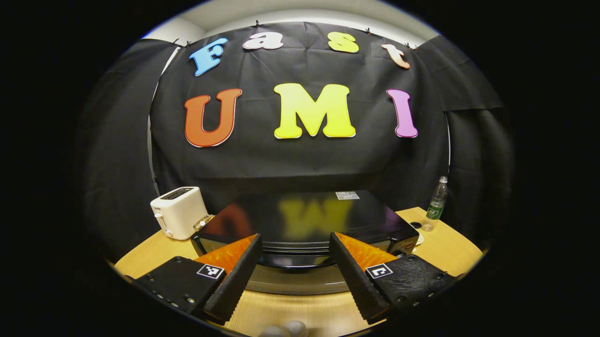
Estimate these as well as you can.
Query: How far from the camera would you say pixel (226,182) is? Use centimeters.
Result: Somewhere near 54.5 cm.
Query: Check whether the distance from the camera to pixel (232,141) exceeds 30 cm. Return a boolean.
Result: true
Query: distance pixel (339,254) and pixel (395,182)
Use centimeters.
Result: Around 62.3 cm, point to point.
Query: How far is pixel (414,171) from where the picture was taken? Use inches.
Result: About 22.0 in from the camera.
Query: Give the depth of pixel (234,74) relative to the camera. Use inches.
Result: Roughly 19.0 in.
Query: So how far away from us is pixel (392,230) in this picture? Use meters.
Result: It's 0.153 m away.
